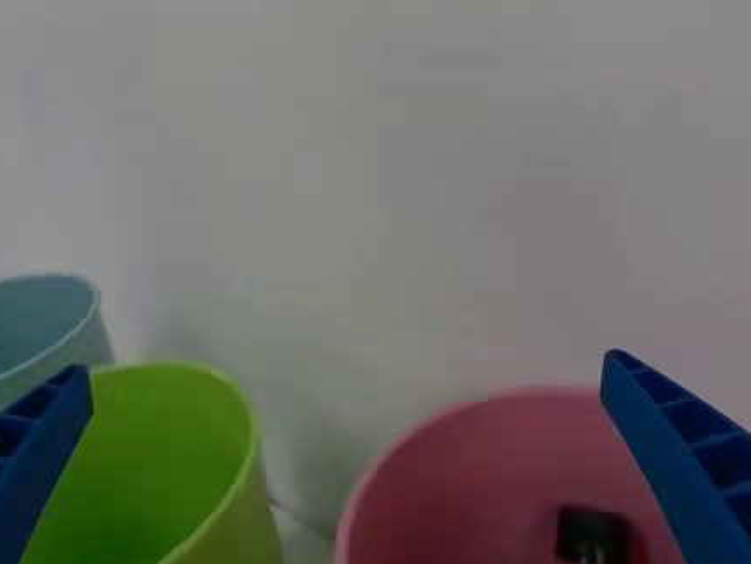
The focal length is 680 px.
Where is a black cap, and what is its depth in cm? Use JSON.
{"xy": [578, 535], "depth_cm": 29.1}
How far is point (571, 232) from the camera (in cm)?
29.7
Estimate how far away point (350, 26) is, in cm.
34.0
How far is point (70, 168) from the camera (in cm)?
59.1
